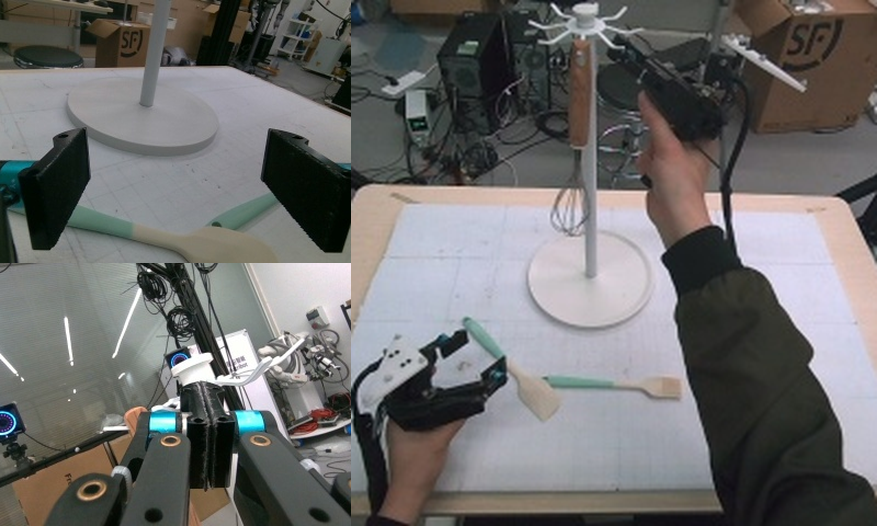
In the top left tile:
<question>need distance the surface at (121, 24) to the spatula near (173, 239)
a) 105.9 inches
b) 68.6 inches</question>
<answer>b) 68.6 inches</answer>
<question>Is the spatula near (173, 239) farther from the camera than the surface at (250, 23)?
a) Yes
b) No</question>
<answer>b) No</answer>
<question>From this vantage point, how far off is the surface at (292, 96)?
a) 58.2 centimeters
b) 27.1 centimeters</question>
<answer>a) 58.2 centimeters</answer>
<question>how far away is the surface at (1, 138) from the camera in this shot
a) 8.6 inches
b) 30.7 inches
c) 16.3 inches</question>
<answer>a) 8.6 inches</answer>
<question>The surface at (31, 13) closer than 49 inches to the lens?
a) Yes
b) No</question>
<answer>b) No</answer>
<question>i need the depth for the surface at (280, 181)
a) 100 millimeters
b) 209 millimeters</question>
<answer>a) 100 millimeters</answer>
